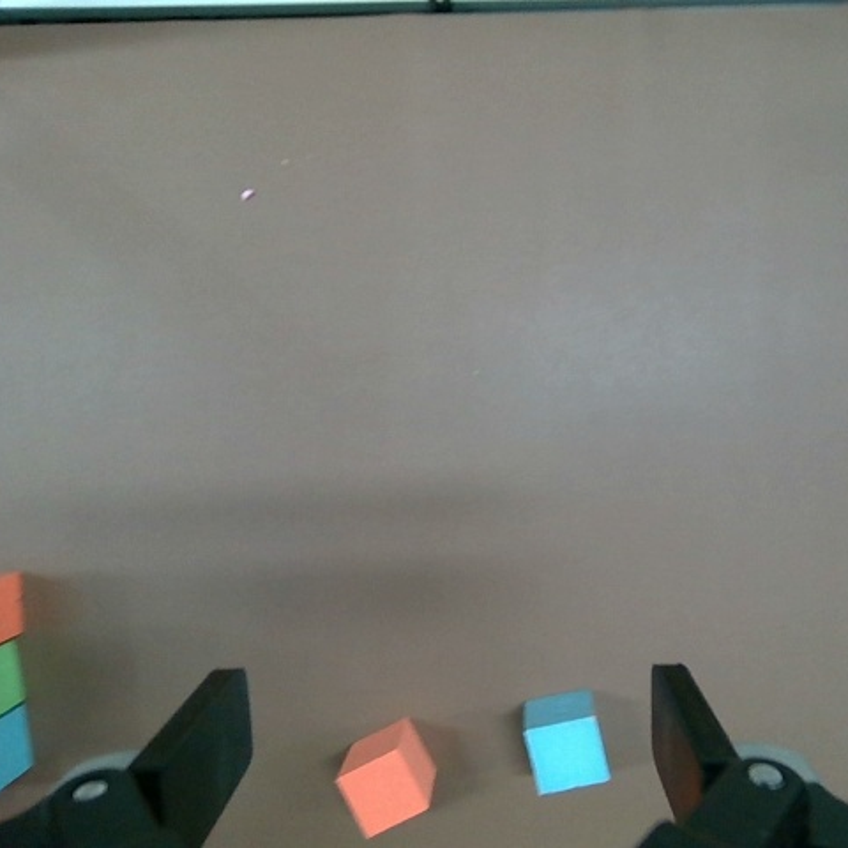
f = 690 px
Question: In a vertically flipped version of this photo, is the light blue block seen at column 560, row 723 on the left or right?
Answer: right

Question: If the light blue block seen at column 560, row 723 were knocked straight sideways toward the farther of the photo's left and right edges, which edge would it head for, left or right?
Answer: left

